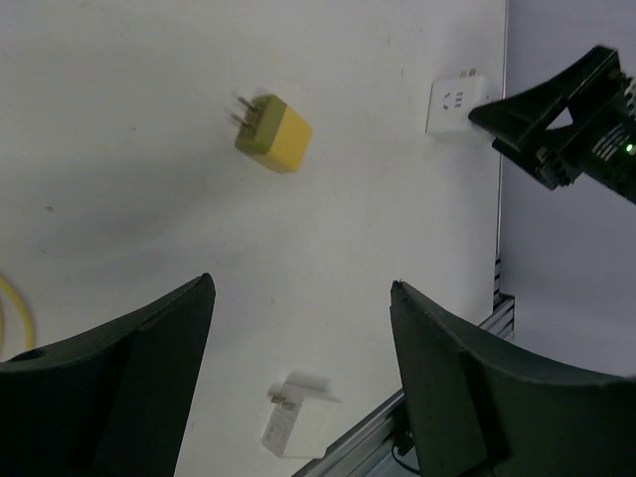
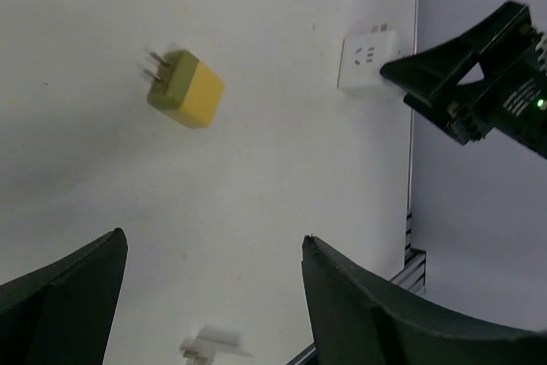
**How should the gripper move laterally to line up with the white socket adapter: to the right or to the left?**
right

